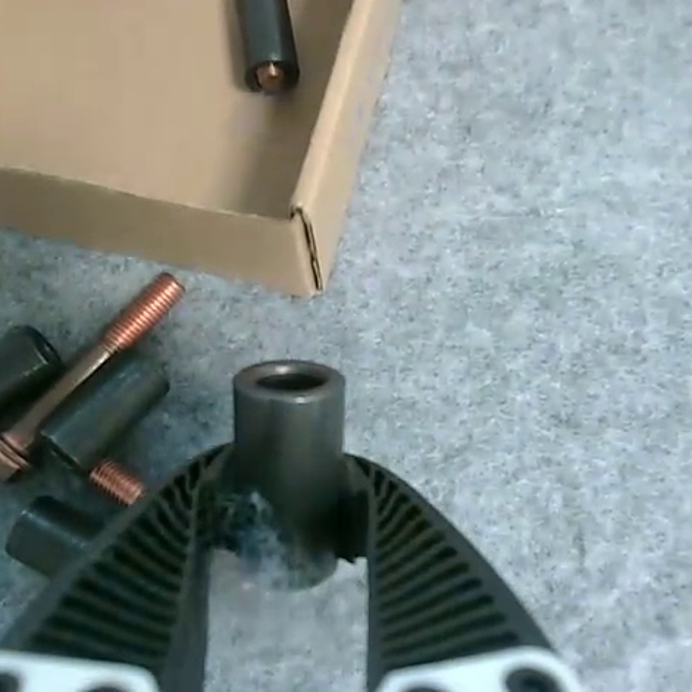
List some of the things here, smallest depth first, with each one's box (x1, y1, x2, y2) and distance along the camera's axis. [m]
- copper bolt: [88, 460, 147, 505], 0.180 m
- copper bolt: [256, 62, 286, 94], 0.211 m

